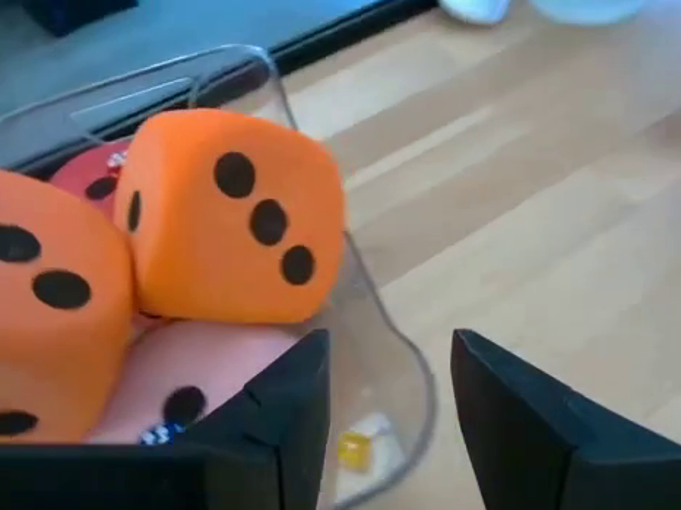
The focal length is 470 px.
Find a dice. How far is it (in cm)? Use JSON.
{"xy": [228, 202], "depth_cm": 18.0}
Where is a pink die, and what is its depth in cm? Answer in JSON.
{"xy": [196, 358], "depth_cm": 17.7}
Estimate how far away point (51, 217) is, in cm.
17.6
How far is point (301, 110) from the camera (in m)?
0.388
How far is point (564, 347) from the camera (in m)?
0.262
